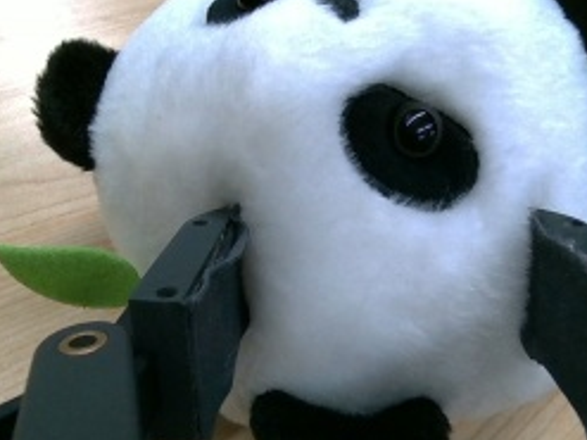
The z-distance from the camera to the point at x=474, y=434 is 0.150 m.
The camera is separated from the green felt leaf at pixel x=67, y=274 by 0.125 m.
distance from the point at x=29, y=160 to the green felt leaf at pixel x=67, y=274 is roughly 0.085 m
Between the point at x=36, y=46 and the point at x=495, y=348, the one lying at greater depth is the point at x=36, y=46.
From where the picture was taken, the point at x=29, y=160 is about 0.192 m away.
The distance between the lens and the point at x=583, y=158 is 0.095 m.
